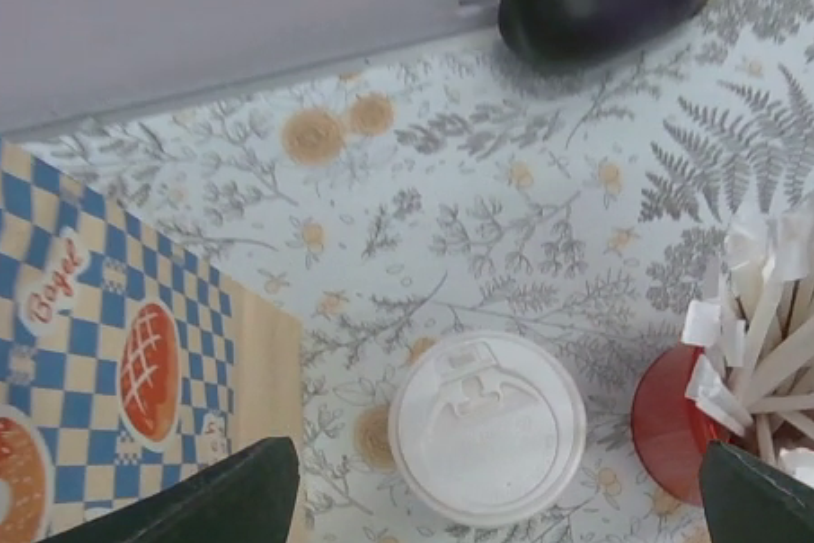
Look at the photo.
[request] width check, the white lid at (489, 419) vs 0.038m: is it wider
Write 1 for yes and 0 for no.
[reply] 1
[request] How far from the camera would you say the white lid at (489, 419) is? Roughly is fine. Answer in a sentence.
[reply] Measured from the camera, the white lid at (489, 419) is 0.31m away.
